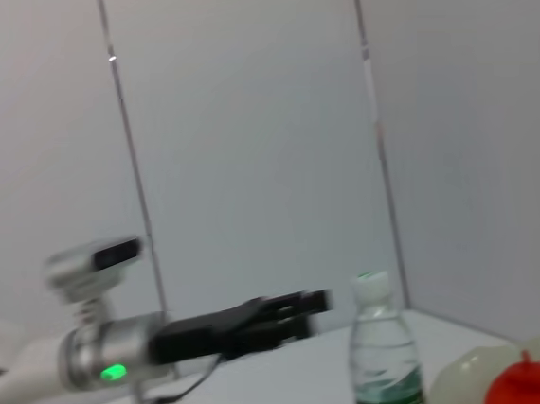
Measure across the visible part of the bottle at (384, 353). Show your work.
Physical size ≈ 5.6 cm
Endpoints: (349, 358), (416, 350)
Size in pixels = √((416 − 349)² + (358 − 350)²) = 67 px
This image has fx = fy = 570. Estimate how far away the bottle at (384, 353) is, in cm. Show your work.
Depth = focal length × physical size ÷ size in pixels = 570 × 5.6 ÷ 67 = 47.6 cm
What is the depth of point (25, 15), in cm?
79.2
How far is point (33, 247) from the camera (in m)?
0.79
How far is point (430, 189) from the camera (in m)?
0.87
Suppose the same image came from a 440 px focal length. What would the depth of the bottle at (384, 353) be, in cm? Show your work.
Depth = focal length × physical size ÷ size in pixels = 440 × 5.6 ÷ 67 = 36.8 cm
